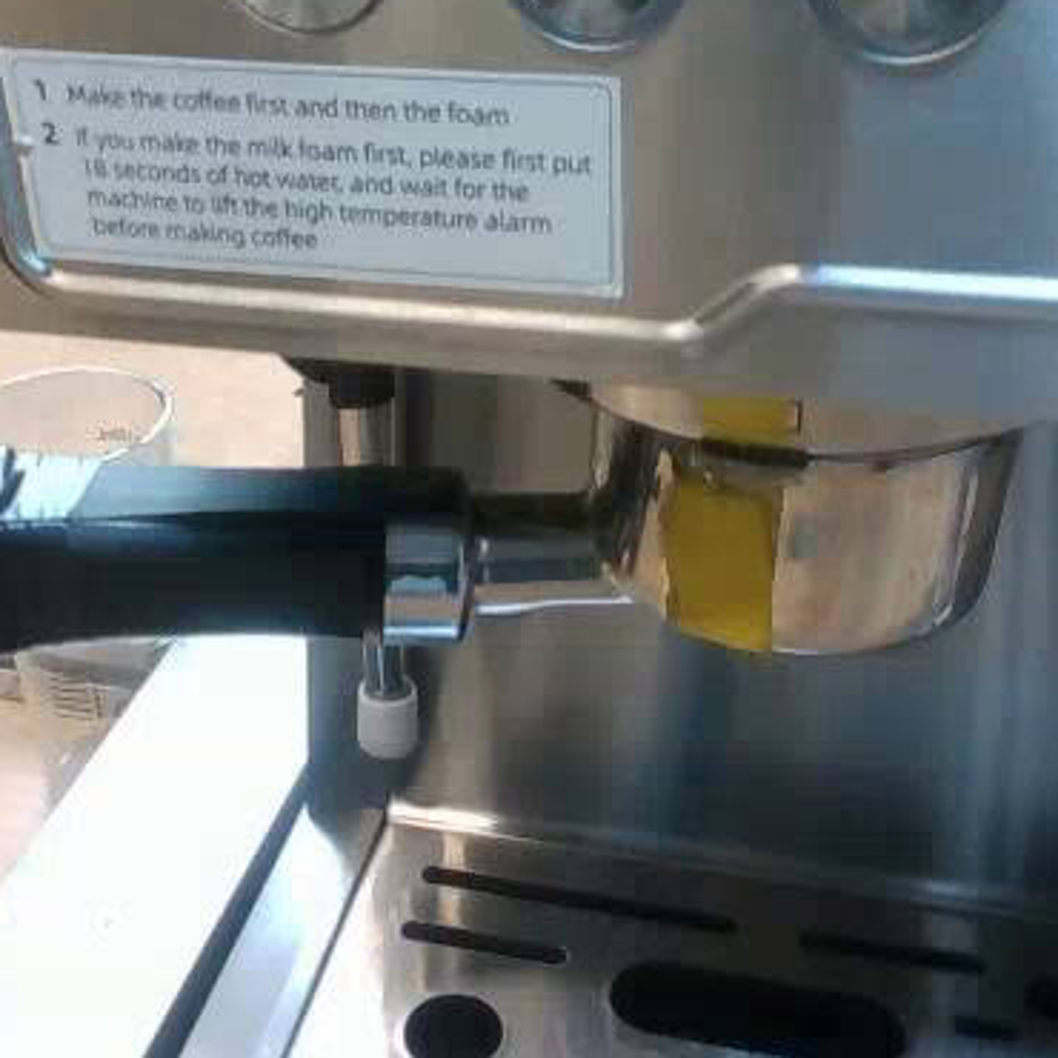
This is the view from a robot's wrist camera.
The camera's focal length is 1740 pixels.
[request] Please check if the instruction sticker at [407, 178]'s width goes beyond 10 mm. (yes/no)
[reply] yes
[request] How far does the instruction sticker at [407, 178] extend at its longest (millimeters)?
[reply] roughly 69 mm
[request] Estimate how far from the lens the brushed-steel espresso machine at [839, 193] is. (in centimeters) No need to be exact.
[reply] roughly 18 cm
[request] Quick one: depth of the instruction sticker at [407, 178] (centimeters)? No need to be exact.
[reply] roughly 19 cm
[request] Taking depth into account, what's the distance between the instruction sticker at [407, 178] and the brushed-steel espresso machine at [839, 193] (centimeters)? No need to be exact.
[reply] roughly 5 cm
